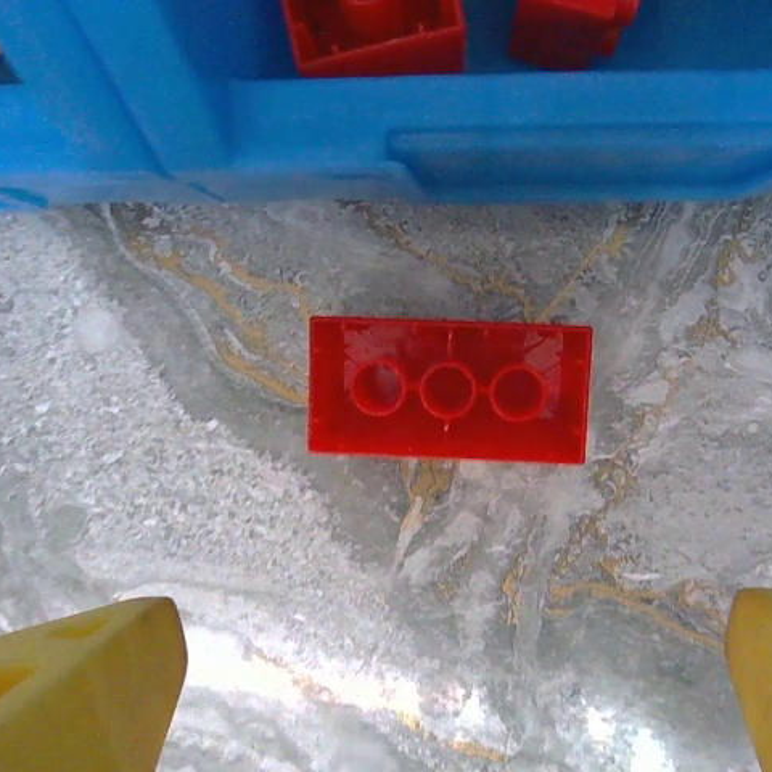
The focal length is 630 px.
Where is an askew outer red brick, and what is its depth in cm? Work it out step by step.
Pixel: (399, 386)
Endpoints: (309, 384), (587, 395)
Span in the image = √((587 − 309)² + (395 − 384)²) = 278 px
Physical span ≈ 6.5 cm
Distance = focal length × physical span ÷ span in the image = 630 × 6.5 ÷ 278 = 14.7 cm
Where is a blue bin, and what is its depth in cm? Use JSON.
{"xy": [137, 100], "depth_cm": 9.1}
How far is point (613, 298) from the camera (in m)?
0.162
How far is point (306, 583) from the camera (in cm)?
17.2
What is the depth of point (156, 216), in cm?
16.3
